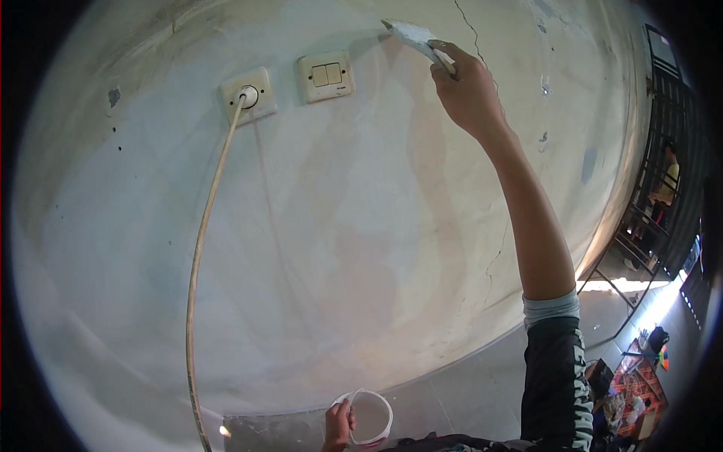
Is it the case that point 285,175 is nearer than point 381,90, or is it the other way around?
point 381,90

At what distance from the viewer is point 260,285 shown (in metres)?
0.494

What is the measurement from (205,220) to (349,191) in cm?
28.5

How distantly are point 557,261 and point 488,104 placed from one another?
0.196m

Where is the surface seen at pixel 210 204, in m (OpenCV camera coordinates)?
(-0.146, -0.022, 0.182)

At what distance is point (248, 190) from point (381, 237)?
0.947 feet

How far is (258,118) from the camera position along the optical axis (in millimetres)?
307

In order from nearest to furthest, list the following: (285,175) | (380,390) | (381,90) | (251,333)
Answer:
(381,90) → (285,175) → (251,333) → (380,390)

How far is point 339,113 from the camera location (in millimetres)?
343

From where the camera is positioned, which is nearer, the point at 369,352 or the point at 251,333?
the point at 251,333

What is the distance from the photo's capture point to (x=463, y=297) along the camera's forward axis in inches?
30.24

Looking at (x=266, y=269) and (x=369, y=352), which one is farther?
(x=369, y=352)

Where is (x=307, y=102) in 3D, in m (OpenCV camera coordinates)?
(-0.089, -0.197, 0.314)

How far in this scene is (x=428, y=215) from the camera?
510mm

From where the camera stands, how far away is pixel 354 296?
586 millimetres

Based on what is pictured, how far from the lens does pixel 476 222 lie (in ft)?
1.865

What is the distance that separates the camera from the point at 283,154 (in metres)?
0.353

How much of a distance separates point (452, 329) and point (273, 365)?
759mm

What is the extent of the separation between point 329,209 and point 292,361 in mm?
622

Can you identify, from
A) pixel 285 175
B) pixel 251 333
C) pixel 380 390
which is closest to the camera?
pixel 285 175

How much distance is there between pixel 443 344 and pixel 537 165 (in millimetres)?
893

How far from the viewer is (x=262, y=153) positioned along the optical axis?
13.43 inches

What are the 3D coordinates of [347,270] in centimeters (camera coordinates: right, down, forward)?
(-4.1, 9.7, 52.9)
